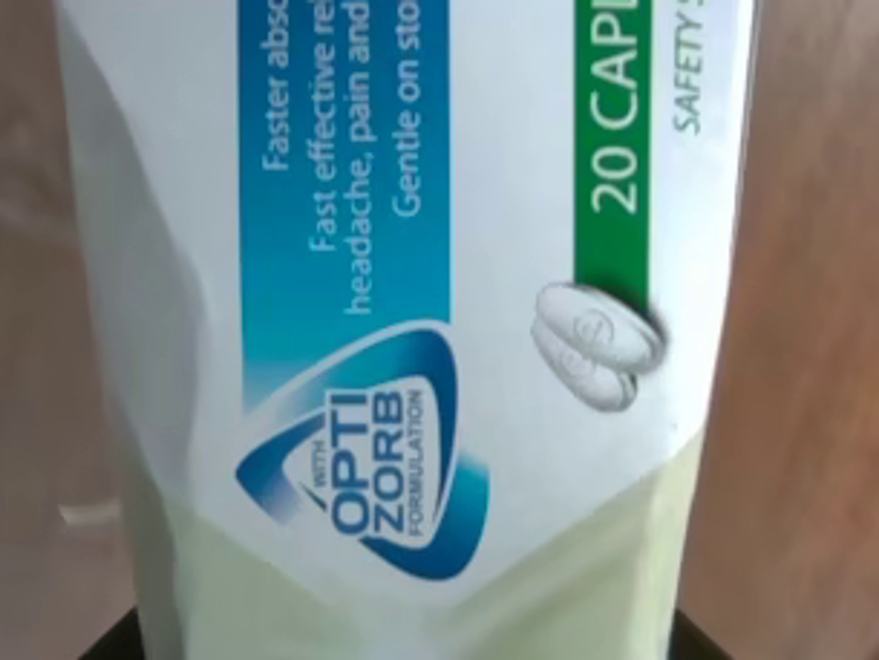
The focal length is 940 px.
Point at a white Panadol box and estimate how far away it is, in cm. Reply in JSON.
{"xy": [404, 36], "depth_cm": 6.4}
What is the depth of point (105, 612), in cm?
29.2
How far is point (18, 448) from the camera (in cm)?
27.2
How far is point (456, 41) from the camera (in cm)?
6.4
